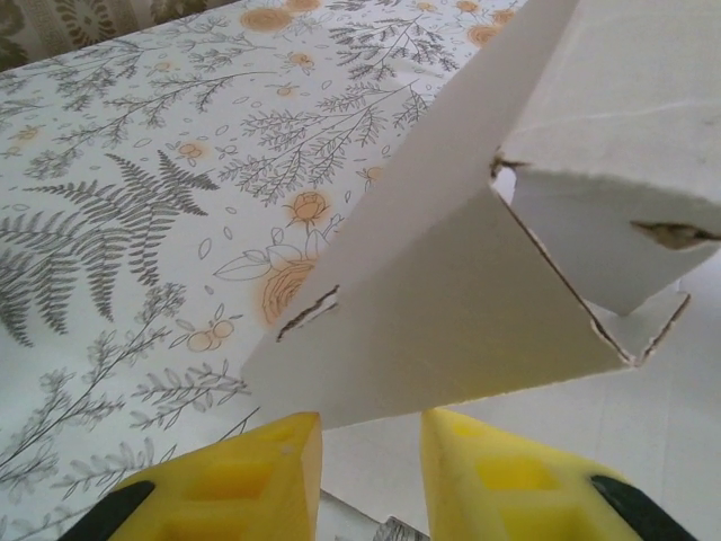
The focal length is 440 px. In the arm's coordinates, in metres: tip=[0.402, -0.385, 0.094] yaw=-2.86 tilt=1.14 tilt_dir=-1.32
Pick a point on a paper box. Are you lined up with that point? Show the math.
Paper box: at (451, 306)
Where the gripper would land, going straight down: (361, 505)
Error right in the image: about 0.010 m
Error up in the image: about 0.006 m
Image right, in the arm's axes = (cos(yaw), sin(yaw)) = (cos(-2.86), sin(-2.86)) = (-0.961, -0.278)
Image up, in the arm's axes = (-sin(yaw), cos(yaw)) = (0.278, -0.961)
Move = error right * image right + error up * image up = 0.010 * (-0.961, -0.278) + 0.006 * (0.278, -0.961) = (-0.008, -0.009) m
Target = tip + move = (0.402, -0.385) + (-0.008, -0.009) = (0.394, -0.394) m
Distance to move = sqrt((-0.008)^2 + (-0.009)^2) = 0.012 m
Lined up (within 0.02 m)? 0.012 < 0.02, so yes
